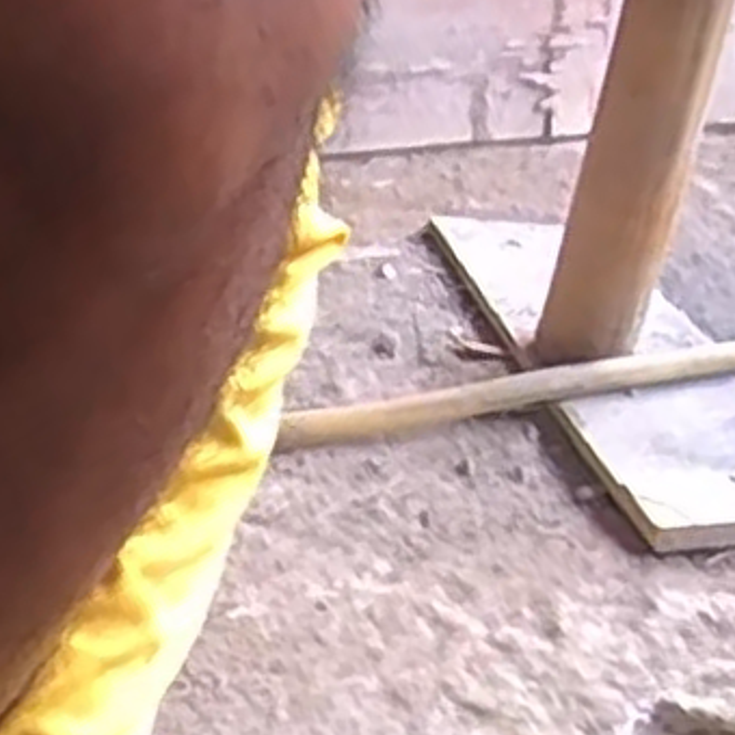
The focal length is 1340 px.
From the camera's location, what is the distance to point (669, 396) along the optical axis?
36.51 inches

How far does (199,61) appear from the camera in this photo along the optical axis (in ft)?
0.585

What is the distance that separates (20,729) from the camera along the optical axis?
0.358 metres

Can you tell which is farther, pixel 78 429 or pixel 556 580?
pixel 556 580

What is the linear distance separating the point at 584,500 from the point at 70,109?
682mm

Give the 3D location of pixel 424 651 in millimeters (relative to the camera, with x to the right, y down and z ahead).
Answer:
(28, 139, 671)

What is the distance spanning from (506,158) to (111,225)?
4.424 feet

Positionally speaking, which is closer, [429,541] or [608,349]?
[429,541]

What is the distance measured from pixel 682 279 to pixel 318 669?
2.207ft

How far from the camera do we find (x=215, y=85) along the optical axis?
0.182 m

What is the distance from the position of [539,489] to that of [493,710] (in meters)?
0.223

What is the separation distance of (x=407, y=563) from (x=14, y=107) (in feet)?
1.967

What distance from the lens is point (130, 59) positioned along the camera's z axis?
0.574ft

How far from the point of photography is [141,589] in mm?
372

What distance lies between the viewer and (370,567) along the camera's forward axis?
2.453 feet

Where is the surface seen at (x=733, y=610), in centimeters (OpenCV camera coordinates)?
(19.6, 12.9, 73.8)

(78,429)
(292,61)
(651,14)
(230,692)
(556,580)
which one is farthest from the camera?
(651,14)

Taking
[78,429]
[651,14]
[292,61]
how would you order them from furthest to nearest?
[651,14], [78,429], [292,61]

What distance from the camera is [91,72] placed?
0.578 ft

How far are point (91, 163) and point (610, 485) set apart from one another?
67.7 centimetres

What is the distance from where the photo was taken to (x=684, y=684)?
2.221ft

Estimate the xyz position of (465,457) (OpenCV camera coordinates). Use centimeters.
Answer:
(6.3, 5.7, 86.9)
